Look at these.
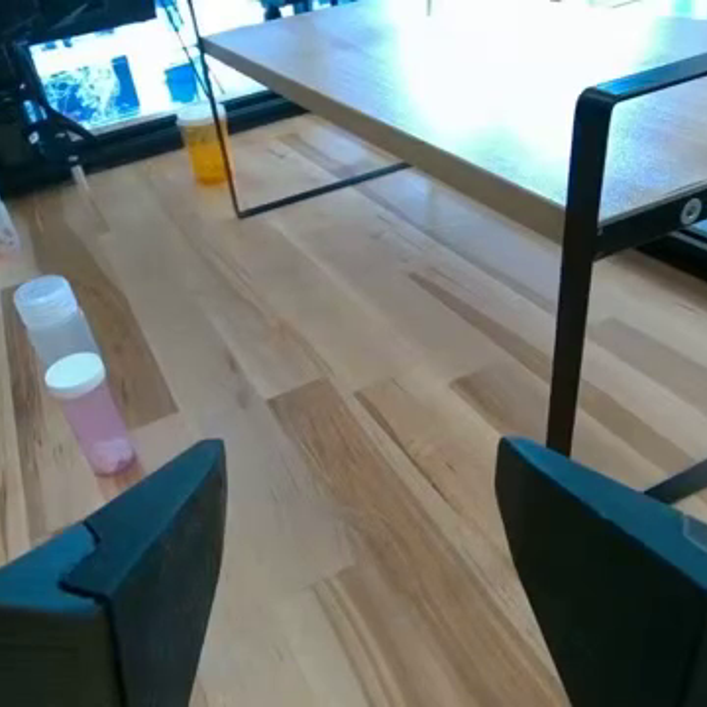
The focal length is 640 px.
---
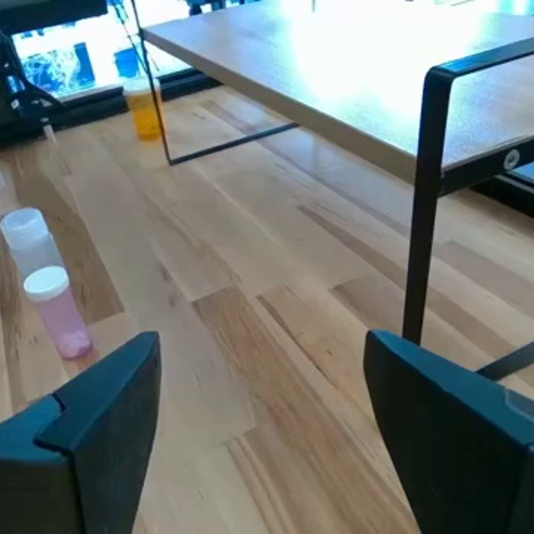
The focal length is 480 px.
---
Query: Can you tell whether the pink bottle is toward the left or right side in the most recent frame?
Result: Left
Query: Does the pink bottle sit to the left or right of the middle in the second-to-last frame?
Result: Left
